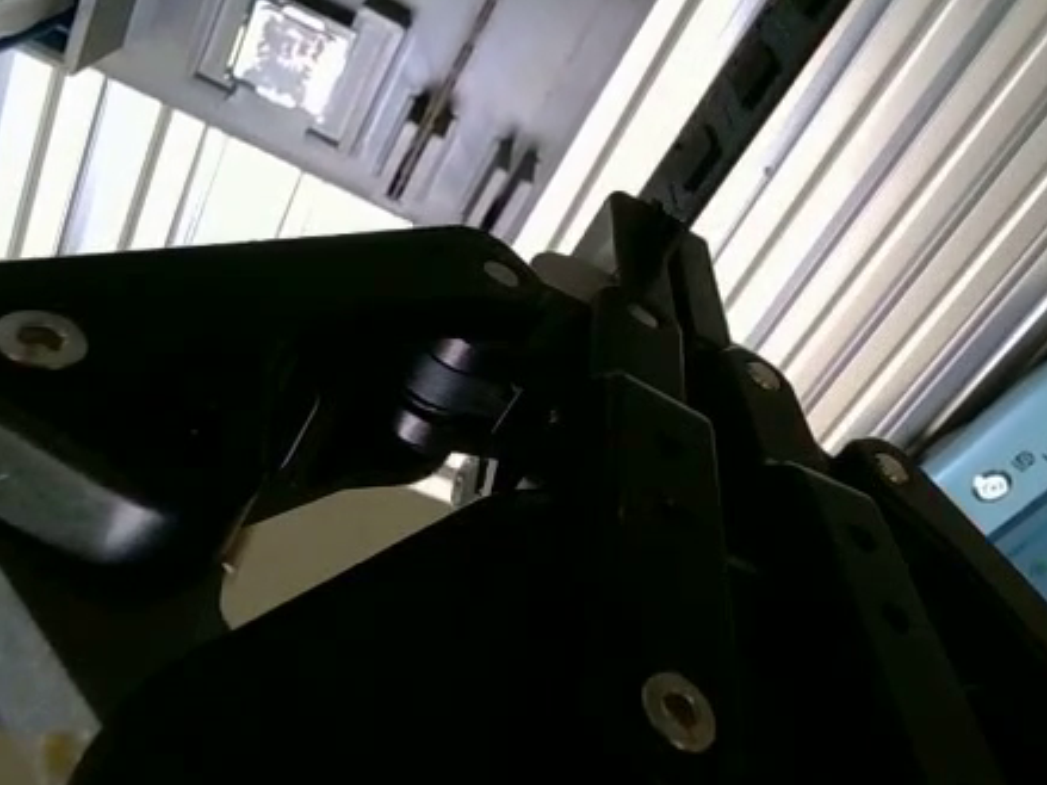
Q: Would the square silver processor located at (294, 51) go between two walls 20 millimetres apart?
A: no
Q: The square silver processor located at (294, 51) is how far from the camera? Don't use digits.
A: three hundred twenty-nine millimetres
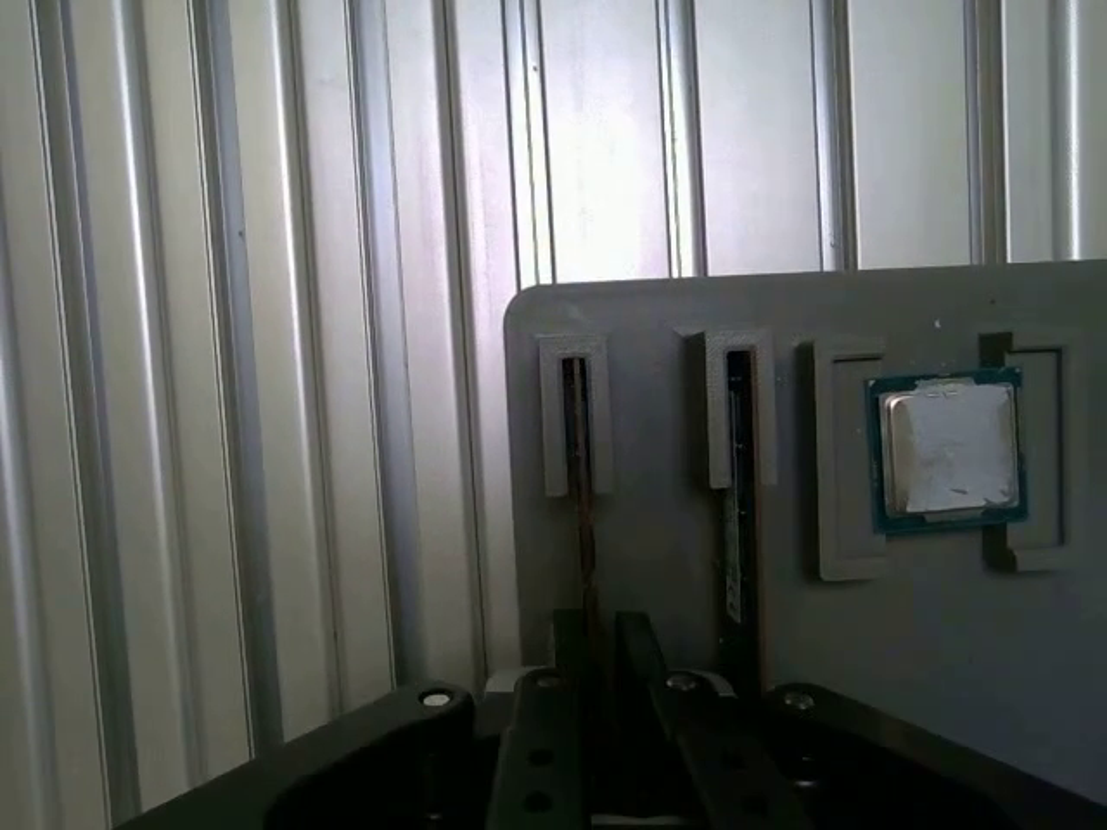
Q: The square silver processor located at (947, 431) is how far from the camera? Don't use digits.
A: one hundred sixty millimetres
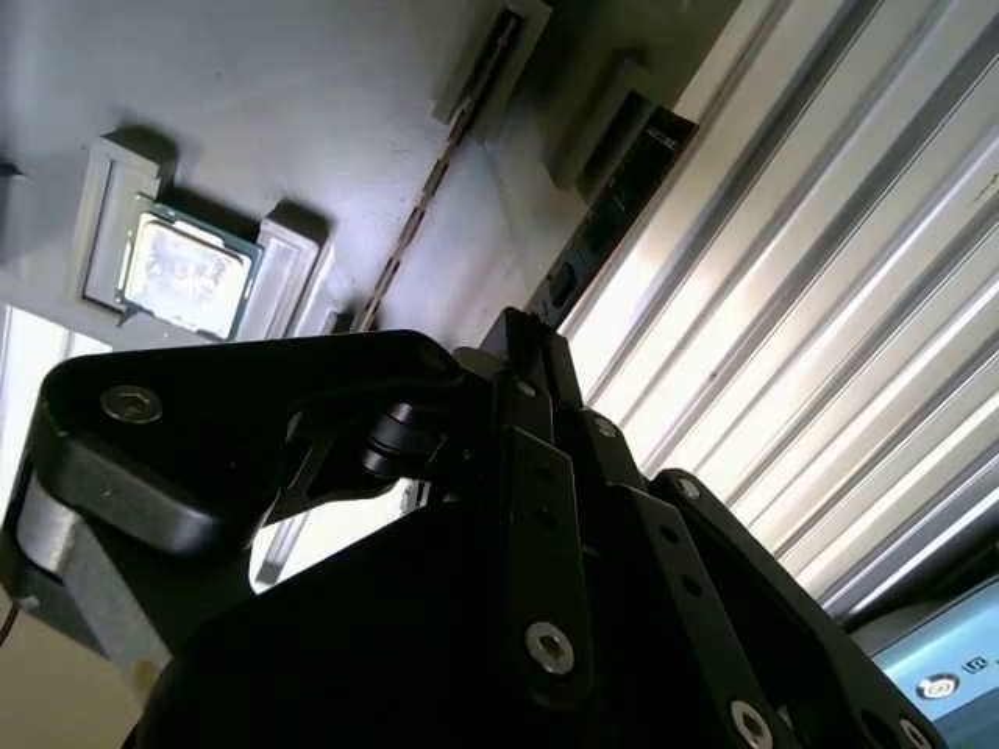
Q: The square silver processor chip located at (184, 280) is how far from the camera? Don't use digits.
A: one hundred eighty-five millimetres
